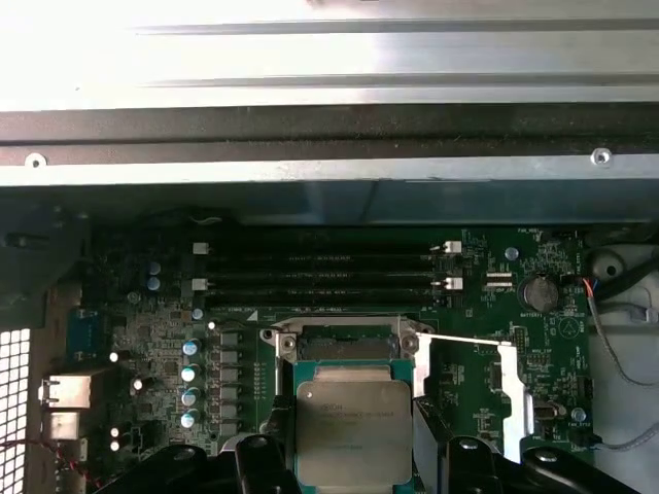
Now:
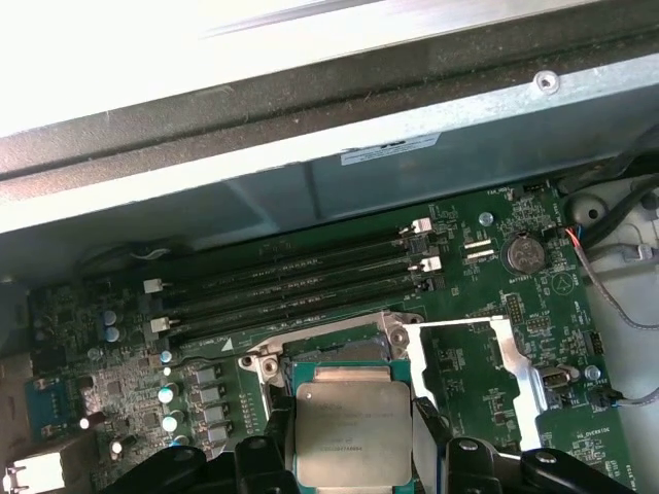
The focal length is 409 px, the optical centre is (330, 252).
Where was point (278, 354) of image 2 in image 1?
[297, 334]
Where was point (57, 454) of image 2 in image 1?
[88, 377]
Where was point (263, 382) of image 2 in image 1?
[278, 356]
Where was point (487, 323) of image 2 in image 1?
[494, 347]
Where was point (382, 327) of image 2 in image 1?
[396, 331]
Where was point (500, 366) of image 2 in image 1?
[496, 390]
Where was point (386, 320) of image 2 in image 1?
[401, 325]
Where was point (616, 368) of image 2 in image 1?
[600, 415]
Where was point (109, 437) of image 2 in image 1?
[131, 375]
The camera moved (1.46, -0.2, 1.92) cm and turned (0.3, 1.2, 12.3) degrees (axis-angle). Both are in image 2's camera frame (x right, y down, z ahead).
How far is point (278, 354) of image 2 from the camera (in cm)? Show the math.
In image 1: (297, 334)
Lens distortion: small
With the camera's turn undone = (297, 334) rotated by (-0.3, -1.2, -12.3) degrees = (307, 342)
Shift in x = 307 - 278 = 29 px
Pixels from centre = 307 - 330 = -23 px
Depth = (focal length × move right - pixels from centre × move ahead) / shift = (409 × 1.46 - (-23) × 1.92) / 29 = (597.14 - (-44.16)) / 29 = 641.3 / 29 = 22.1 cm
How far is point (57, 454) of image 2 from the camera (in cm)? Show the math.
In image 1: (88, 377)
Lens distortion: small
With the camera's turn undone = (88, 377) rotated by (-0.3, -1.2, -12.3) degrees = (109, 431)
Shift in x = 109 - 57 = 52 px
Pixels from centre = 109 - 330 = -221 px
Depth = (focal length × move right - pixels from centre × move ahead) / shift = (409 × 1.46 - (-221) × 1.92) / 52 = (597.14 - (-424.32)) / 52 = 1021.46 / 52 = 19.6 cm
